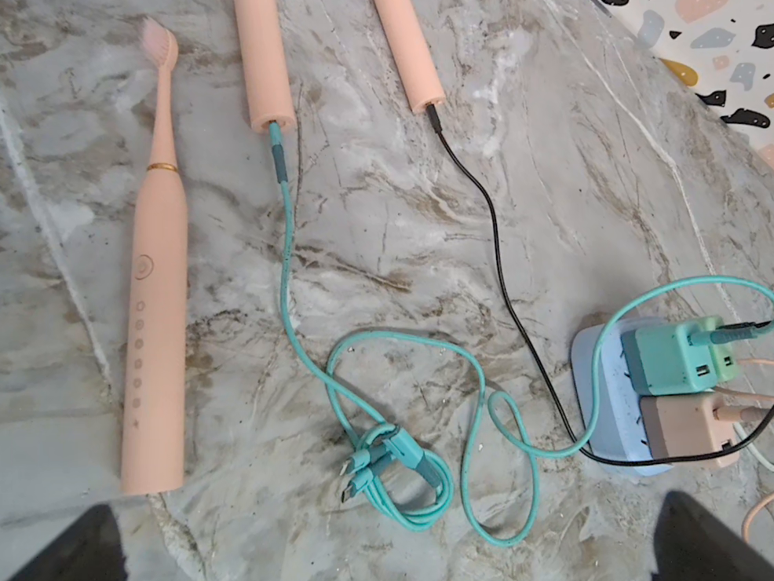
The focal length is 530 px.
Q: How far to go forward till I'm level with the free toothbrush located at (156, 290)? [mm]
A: 135 mm.
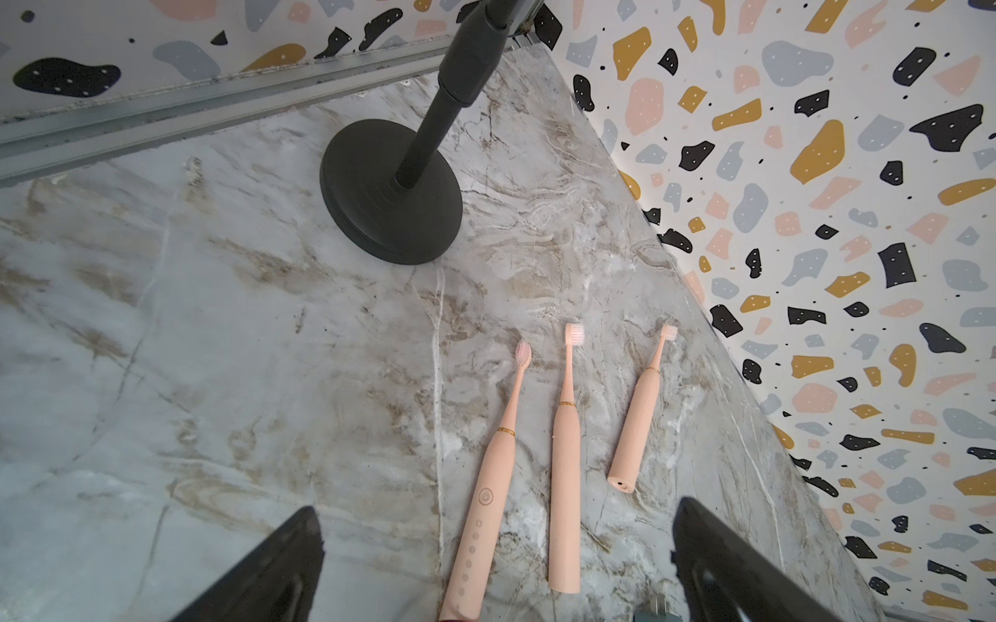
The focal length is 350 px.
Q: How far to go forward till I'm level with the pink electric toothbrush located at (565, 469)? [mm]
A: 146 mm.
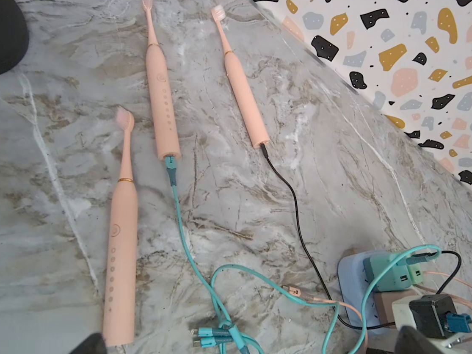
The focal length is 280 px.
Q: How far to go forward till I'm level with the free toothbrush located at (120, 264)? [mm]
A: 129 mm.
